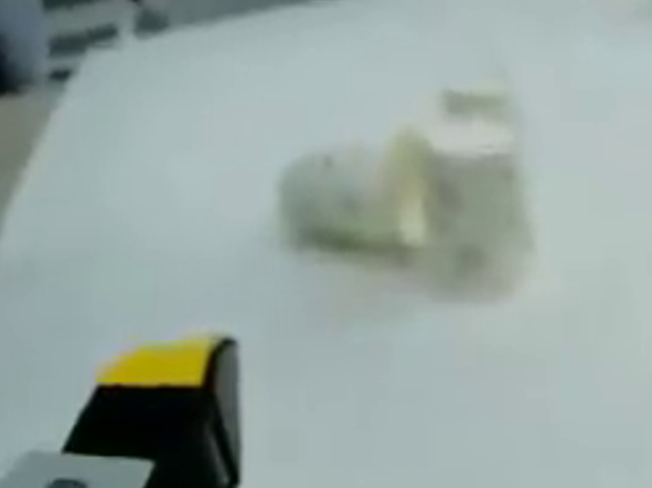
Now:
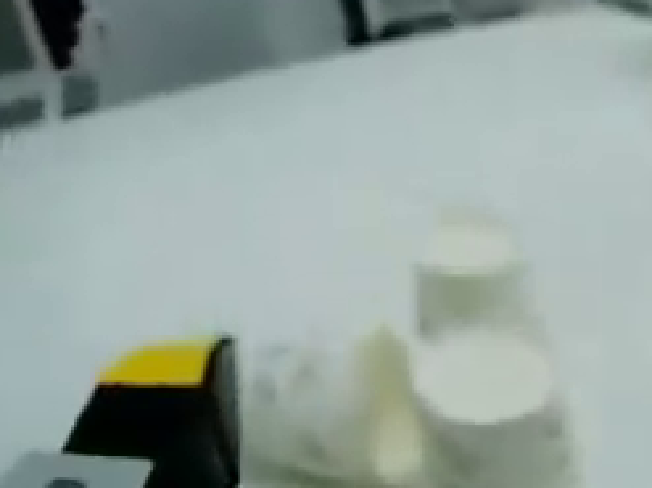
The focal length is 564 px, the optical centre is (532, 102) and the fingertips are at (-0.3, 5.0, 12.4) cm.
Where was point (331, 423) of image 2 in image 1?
[364, 186]
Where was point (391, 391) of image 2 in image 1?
[411, 180]
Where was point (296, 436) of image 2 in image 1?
[336, 193]
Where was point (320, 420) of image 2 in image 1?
[357, 183]
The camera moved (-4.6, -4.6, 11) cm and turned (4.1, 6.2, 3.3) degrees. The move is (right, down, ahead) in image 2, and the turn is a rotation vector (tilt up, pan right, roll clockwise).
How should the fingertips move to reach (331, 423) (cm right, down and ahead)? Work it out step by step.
In image 1: (364, 186)
Lens distortion: too large to triangulate
Estimated depth ≈ 18.3 cm
Right of the camera ≈ -7.8 cm
Down from the camera ≈ 12.5 cm
Offset = (right, down, depth) - fingertips = (-7.8, 12.5, 18.3) - (-0.3, 5.0, 12.4) = (-7.5, 7.5, 5.9) cm
Is that point where the fingertips would close? no
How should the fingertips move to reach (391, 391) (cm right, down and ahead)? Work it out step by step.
In image 1: (411, 180)
Lens distortion: too large to triangulate
Estimated depth ≈ 21.6 cm
Right of the camera ≈ -6.1 cm
Down from the camera ≈ 12.6 cm
Offset = (right, down, depth) - fingertips = (-6.1, 12.6, 21.6) - (-0.3, 5.0, 12.4) = (-5.8, 7.6, 9.2) cm
Is that point where the fingertips would close? no
